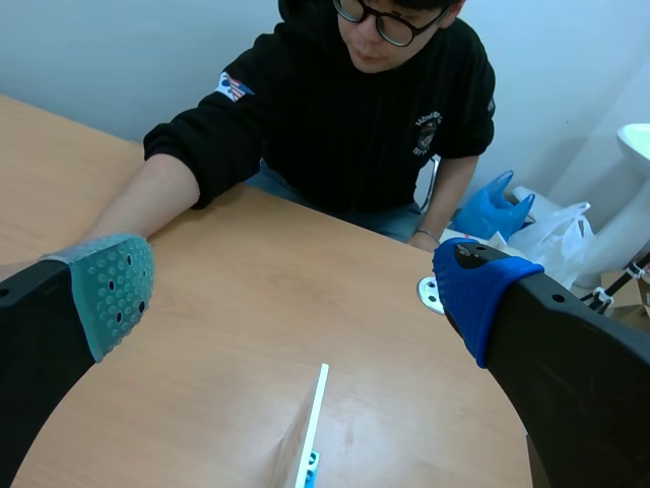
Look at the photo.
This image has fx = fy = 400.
Measure the straight-line distance from point (87,398) to point (39,364).
A) 37 cm B) 21 cm
A
Estimate the distance between the camera and point (510,359).
A) 5 cm B) 9 cm
B
distance camera point (113,458)
A) 35 cm B) 25 cm C) 70 cm D) 50 cm
A
Depth reading at point (192,312)?
A) 271 cm B) 86 cm C) 48 cm D) 152 cm
C
Let me know the depth of point (87,398).
A) 38 cm B) 71 cm C) 241 cm D) 131 cm
A
What's the depth of point (332,20) in this frame?
A) 40 cm B) 60 cm
B
